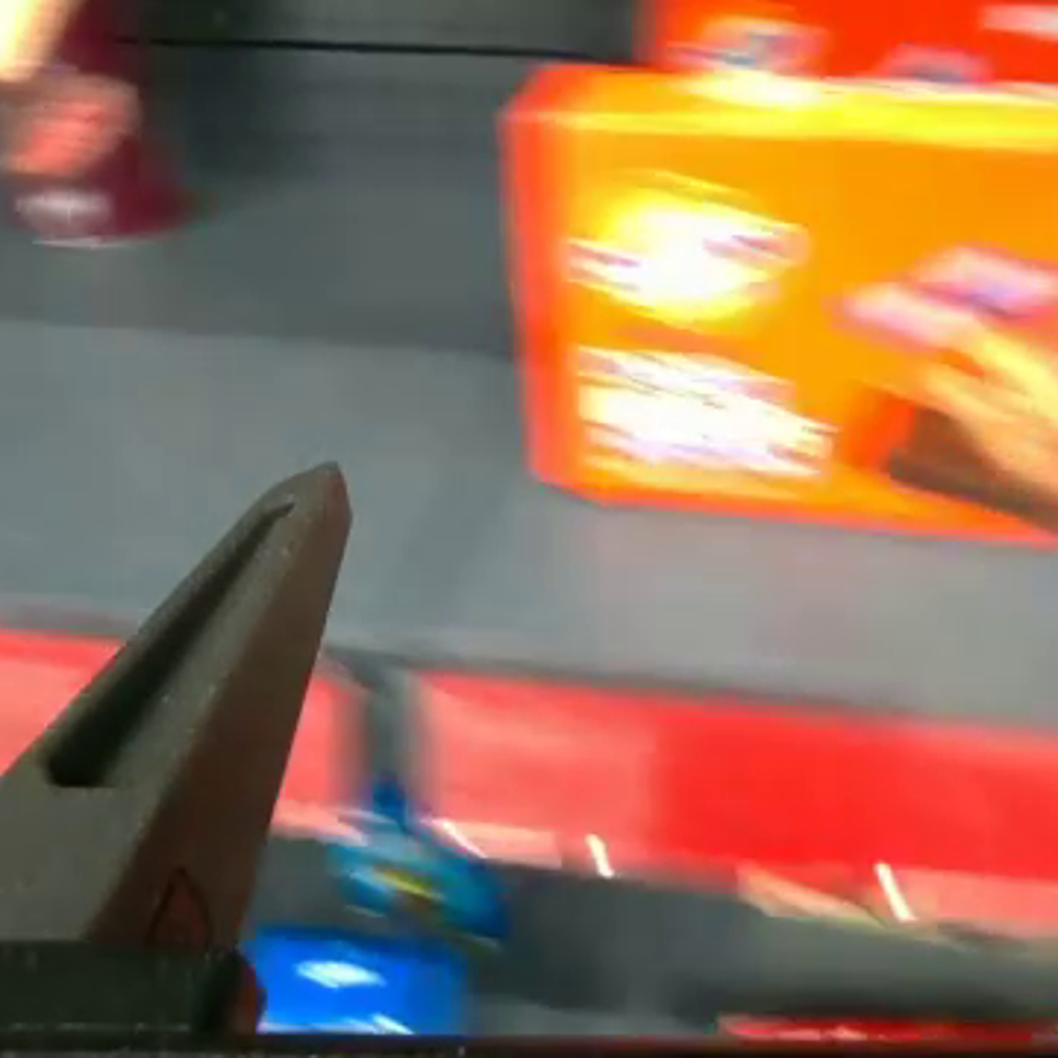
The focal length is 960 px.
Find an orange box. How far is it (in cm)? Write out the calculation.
Pixel: (900, 304)
Opposite edges: (970, 534), (992, 88)
Span in the image = sqrt((992 - 970)**2 + (534 - 88)**2) = 447 px
Real span ~ 10.9 cm
Distance = focal length * real span / span in the image = 960 * 10.9 / 447 = 23.4 cm
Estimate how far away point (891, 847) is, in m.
0.223
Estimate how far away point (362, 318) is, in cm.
35.7
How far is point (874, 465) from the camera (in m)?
0.250
